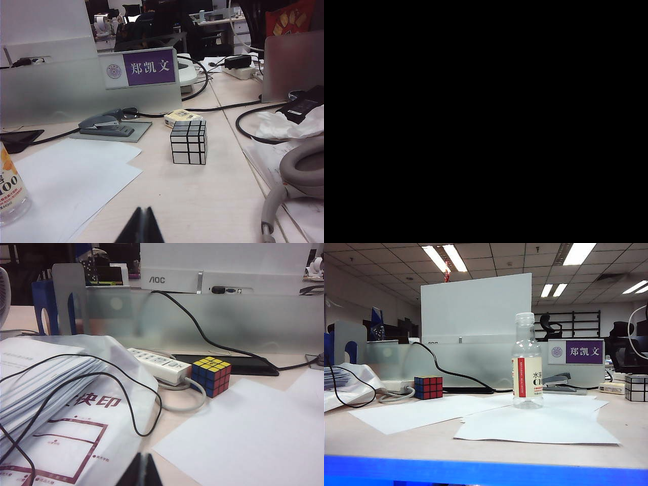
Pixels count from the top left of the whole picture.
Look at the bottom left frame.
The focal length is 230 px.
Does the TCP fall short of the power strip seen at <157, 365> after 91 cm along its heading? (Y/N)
N
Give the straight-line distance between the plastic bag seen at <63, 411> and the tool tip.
31.5 cm
